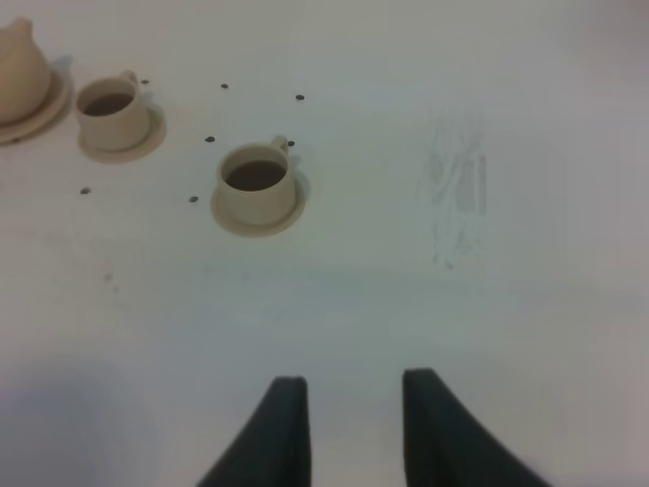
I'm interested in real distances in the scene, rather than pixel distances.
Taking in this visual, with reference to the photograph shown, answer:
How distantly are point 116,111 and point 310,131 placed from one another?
0.167m

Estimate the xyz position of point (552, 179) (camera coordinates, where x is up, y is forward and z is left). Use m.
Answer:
(0.055, 0.493, -0.184)

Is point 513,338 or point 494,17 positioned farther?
point 494,17

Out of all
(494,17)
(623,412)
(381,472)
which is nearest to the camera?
(623,412)

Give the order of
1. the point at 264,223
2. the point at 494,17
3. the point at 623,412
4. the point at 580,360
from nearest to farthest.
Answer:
the point at 623,412, the point at 580,360, the point at 264,223, the point at 494,17

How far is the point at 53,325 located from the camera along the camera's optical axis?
423 millimetres

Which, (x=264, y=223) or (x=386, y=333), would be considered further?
(x=264, y=223)

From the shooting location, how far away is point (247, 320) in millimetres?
419

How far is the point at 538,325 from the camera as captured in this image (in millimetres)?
409

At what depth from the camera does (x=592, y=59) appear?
59.1cm

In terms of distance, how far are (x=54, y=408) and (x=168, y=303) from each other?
9.6cm

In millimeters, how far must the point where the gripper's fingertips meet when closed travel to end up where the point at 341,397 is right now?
268

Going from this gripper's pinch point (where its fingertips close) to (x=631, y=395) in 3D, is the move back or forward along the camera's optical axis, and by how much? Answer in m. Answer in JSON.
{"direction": "back", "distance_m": 0.021}

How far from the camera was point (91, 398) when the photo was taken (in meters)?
0.385

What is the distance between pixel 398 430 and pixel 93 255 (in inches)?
10.15

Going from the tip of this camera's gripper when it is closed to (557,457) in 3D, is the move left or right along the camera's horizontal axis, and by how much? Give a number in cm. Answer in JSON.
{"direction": "right", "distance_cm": 13.0}

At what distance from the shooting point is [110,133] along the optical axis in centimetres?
50.4

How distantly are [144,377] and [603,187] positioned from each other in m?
0.372

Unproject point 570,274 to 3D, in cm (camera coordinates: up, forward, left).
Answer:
(-1.9, 43.4, -17.5)

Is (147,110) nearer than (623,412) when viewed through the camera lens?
No

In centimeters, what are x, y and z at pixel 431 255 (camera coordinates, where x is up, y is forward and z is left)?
(-0.6, 44.9, -8.0)

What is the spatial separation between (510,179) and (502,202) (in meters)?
0.028

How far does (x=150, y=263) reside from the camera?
0.453 meters

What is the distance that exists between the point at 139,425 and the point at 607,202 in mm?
374

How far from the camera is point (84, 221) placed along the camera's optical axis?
1.582 ft

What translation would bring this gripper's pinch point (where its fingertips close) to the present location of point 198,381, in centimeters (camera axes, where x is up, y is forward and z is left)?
(-5.5, 27.1, 8.4)

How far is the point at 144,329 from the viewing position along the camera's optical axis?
0.418m
